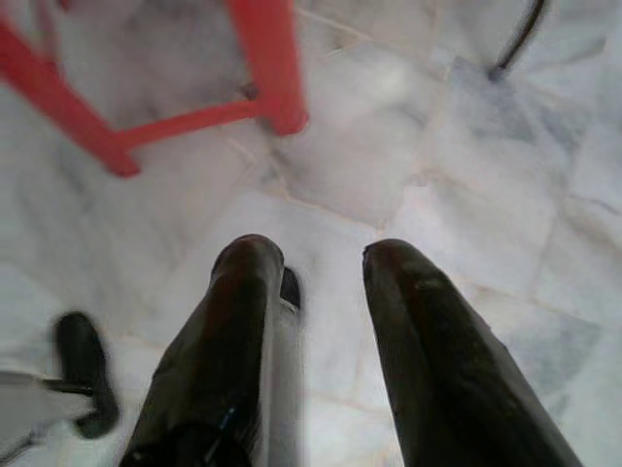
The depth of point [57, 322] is 62.1 cm.
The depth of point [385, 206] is 66.0 cm.
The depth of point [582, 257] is 67.5 cm.
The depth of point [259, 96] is 51.0 cm.
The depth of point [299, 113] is 60.2 cm.
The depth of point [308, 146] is 65.9 cm.
